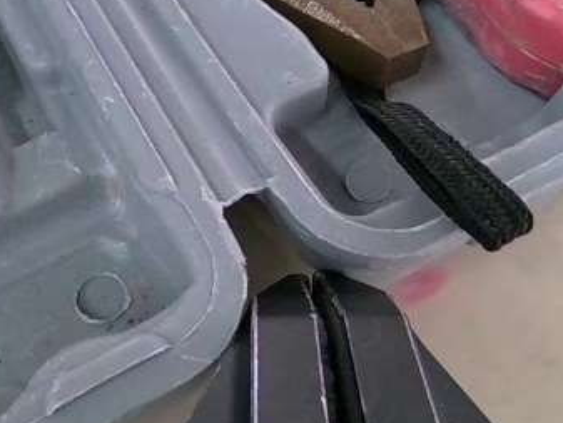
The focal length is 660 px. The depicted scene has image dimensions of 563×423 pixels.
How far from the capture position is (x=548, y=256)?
12.3cm

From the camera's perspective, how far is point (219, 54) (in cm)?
10.5

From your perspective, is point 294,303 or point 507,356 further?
point 507,356

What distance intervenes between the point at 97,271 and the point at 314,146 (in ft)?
0.14

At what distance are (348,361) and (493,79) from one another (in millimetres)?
66

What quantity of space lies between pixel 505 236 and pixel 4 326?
0.248ft

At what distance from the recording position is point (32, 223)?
102mm

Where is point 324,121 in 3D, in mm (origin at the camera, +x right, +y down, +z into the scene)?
(7, -15, 112)

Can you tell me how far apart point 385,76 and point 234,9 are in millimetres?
27

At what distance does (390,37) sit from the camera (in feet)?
0.35

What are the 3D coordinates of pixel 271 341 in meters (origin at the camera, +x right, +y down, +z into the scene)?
(-0.001, 0.016, 0.077)

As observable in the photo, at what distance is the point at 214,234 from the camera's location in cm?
8.9

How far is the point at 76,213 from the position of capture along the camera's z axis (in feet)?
0.34

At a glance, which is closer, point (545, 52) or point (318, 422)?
point (318, 422)

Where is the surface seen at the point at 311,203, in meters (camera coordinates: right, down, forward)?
(0.004, -0.001, 0.092)

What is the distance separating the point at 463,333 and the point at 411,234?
3.5 centimetres

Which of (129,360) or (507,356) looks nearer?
(129,360)

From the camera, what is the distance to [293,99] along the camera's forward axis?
104 millimetres

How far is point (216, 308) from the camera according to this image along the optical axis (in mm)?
83

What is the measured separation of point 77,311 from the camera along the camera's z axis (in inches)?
3.99

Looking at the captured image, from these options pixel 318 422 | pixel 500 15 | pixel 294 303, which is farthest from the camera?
pixel 500 15

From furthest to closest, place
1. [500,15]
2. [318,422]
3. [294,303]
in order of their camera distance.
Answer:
[500,15] > [294,303] > [318,422]
